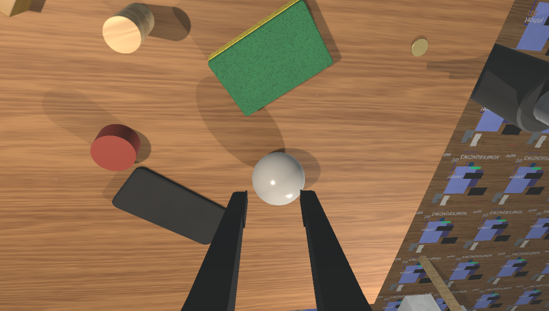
Operator: Where does the coin sit laterally compared with the fingertips (mm)? Reply in plain English.
Robot: The lateral move that lines the hand up with the coin is 173 mm right.
Operator: How far forward of the tool tip is the phone, along the tool axis (mm)? Reply in plain English.
Robot: Looking down the gripper's axis, the fingertips are behind the phone by 264 mm.
Operator: In the wrist camera's image, what's the vertical gap between the phone and the gripper's pointing direction (mm)? Reply in plain English.
Robot: Measured in the wrist cam image, the phone's vertical distance from the end effector's aim line is 185 mm down.
Operator: Compute the distance along the gripper's forward axis from the finger tips to the ball. (in mm) Reply in plain English.
Robot: The fingertips would come level with the ball after a forward move of 225 mm.
Operator: Give the straight-line distance between the surface at (259, 92) and the tool tip. (in mm) Reply in plain English.
Robot: The separation between the fingertips and the surface at (259, 92) measures 246 mm.
Operator: Could you estimate how far the cylinder at (115, 148) is from the fingertips of the gripper (mm)? Reply in plain English.
Robot: Measured at the fingertips, my distance to the cylinder at (115, 148) is 297 mm.
Operator: Relative to the gripper, how far over to the left or right is the ball (mm)? Reply in plain English.
Robot: With respect to the gripper tips, the lateral displacement of the ball is 8 mm right.
